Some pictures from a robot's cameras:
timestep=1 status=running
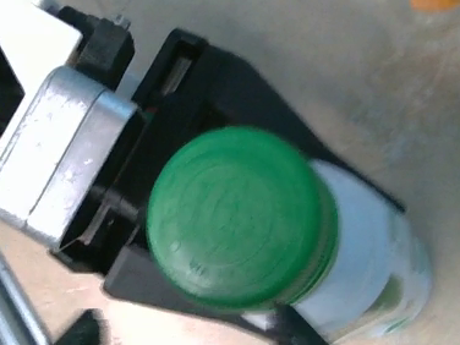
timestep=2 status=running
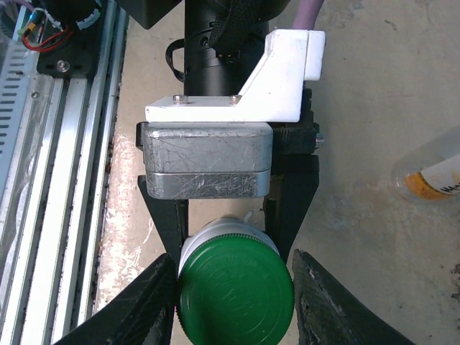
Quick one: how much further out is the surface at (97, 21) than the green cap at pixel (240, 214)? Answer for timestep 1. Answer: ~0.025 metres
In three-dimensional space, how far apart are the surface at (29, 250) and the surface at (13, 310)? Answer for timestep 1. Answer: ~0.048 metres
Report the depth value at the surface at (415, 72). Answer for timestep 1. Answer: ~0.310 metres
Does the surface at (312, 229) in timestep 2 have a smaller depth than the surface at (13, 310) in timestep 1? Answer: yes
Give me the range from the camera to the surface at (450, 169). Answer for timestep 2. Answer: ~0.241 metres
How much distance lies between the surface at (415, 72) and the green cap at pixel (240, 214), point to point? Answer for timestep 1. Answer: ~0.249 metres
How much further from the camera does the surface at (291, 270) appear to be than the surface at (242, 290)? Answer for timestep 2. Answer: ~0.182 metres
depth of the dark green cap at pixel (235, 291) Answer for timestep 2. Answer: ~0.090 metres
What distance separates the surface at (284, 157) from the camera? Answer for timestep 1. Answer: ~0.103 metres
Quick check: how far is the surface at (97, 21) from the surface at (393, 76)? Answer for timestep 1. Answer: ~0.235 metres
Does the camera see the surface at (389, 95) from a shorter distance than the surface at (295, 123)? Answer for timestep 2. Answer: no
